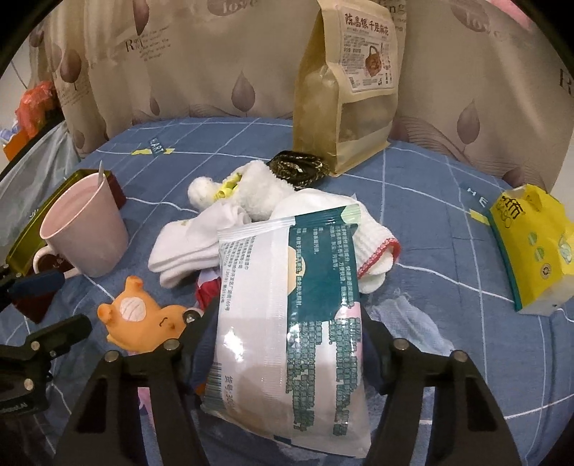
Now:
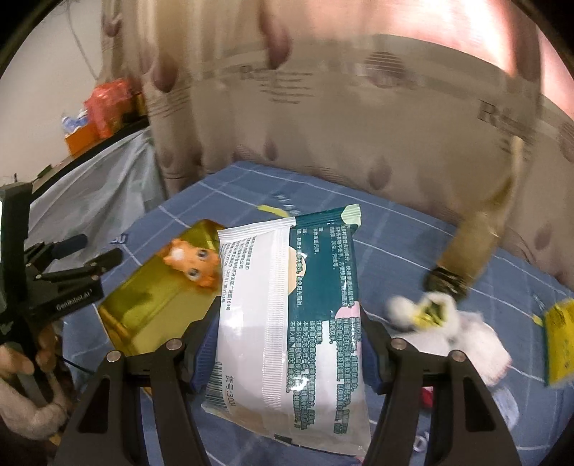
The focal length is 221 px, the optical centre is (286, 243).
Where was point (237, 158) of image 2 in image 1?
[134, 123]
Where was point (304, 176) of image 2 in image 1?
[181, 119]
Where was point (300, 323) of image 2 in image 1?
moved
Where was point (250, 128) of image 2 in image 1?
[138, 92]
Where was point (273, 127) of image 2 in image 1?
[152, 84]
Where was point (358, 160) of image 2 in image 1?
[221, 87]
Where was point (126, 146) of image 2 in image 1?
[49, 140]
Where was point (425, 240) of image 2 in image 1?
[286, 139]
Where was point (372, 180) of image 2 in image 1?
[238, 103]
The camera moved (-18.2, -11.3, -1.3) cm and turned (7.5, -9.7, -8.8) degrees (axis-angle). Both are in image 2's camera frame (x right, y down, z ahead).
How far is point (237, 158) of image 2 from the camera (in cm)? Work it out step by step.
In image 1: (134, 123)
Lens distortion: too large to triangulate
Depth ≈ 65.6 cm
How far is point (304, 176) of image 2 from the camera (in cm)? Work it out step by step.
In image 1: (181, 119)
Lens distortion: too large to triangulate
Depth ≈ 53.4 cm
